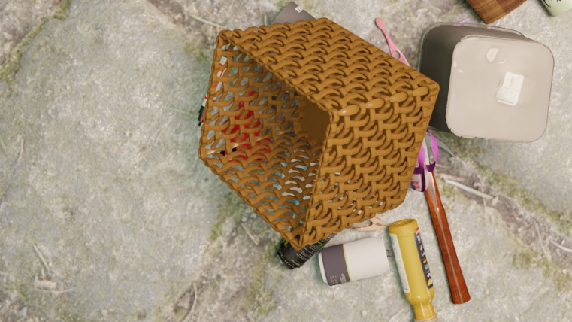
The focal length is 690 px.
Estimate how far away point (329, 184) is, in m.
1.135
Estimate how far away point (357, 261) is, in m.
1.156
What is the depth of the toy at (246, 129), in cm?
121.1
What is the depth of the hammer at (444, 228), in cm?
120.7
